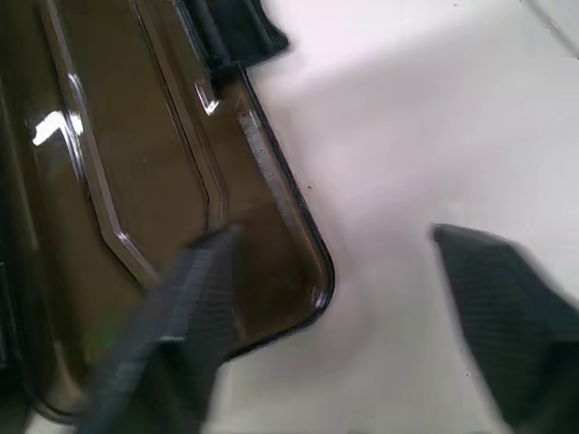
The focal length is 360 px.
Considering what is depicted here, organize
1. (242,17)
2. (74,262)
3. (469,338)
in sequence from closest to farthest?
(469,338)
(74,262)
(242,17)

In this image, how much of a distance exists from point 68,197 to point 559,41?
193mm

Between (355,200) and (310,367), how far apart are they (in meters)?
0.052

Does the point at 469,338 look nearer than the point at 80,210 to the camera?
Yes

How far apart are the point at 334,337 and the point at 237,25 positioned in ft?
0.371

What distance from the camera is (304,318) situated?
0.102m

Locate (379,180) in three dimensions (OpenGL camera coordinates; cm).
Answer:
(3.1, 1.2, -11.8)

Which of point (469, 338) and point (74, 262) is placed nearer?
point (469, 338)

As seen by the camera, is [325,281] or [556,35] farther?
[556,35]

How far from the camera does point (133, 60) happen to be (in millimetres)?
127

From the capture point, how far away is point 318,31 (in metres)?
0.137

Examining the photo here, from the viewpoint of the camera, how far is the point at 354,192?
116mm

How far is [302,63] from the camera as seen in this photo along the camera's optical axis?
0.131m

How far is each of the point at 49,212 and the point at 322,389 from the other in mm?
100

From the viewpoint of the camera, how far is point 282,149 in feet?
0.395

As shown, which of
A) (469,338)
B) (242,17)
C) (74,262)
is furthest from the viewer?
(242,17)

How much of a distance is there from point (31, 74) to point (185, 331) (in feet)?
0.402

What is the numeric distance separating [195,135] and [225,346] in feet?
0.237

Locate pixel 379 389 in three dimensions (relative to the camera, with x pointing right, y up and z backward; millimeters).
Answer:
(25, -45, -93)

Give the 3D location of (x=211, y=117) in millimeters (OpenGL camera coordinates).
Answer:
(-25, 34, -123)

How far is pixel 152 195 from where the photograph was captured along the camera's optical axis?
108mm

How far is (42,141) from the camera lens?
0.397 feet

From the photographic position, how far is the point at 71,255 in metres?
0.105
